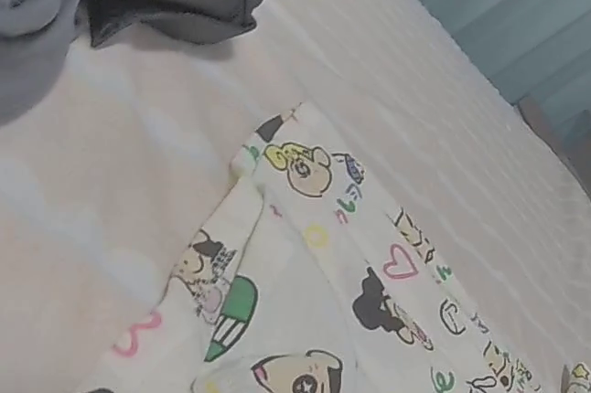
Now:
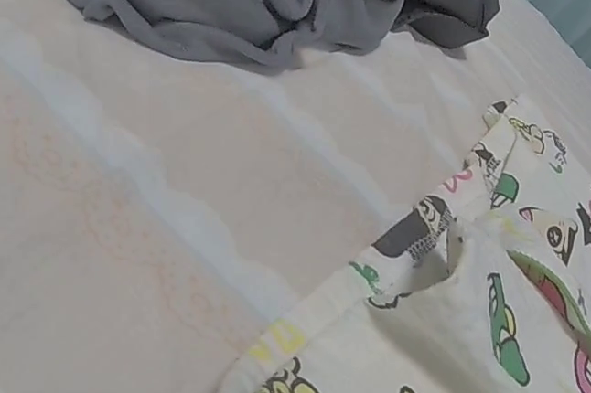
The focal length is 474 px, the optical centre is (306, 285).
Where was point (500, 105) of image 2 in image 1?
[271, 127]
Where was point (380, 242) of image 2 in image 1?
out of view
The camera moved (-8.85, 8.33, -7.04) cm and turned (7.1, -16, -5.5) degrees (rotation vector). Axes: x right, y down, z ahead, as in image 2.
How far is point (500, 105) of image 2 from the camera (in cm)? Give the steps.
Match in image 1: (271, 127)
Lens distortion: too large to triangulate
Depth by eye ~ 33.5 cm
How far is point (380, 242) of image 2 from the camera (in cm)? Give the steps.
Match in image 1: out of view, so can't triangulate
Depth by eye ~ 17.0 cm
